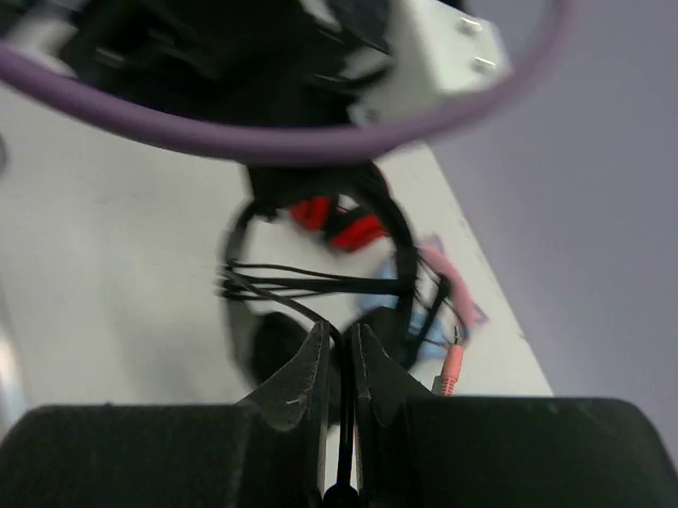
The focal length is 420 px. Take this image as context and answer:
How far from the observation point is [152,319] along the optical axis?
470 mm

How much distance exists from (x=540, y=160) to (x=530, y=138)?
39 mm

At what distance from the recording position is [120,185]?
50.7 cm

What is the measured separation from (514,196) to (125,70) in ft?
2.159

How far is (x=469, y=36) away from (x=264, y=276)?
1.394ft

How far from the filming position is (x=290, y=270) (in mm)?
575

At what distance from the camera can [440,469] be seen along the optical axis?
0.101 ft

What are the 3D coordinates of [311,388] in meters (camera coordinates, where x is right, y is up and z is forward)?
(-0.006, -0.027, 0.084)

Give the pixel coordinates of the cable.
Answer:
[307, 278]

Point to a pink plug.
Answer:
(453, 366)

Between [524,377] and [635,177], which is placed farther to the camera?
[524,377]

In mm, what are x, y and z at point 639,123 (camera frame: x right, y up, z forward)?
(383, 174, 534)

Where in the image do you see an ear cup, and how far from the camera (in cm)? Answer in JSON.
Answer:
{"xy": [270, 344], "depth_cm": 28.4}

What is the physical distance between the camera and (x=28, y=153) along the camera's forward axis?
47.0cm

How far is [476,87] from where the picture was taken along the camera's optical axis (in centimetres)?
17.5

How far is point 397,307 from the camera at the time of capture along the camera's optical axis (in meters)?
0.327

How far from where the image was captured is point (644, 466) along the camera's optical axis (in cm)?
3.1

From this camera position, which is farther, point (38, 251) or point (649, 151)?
point (649, 151)

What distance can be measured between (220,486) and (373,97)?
19.6 cm

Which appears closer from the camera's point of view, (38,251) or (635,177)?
(38,251)
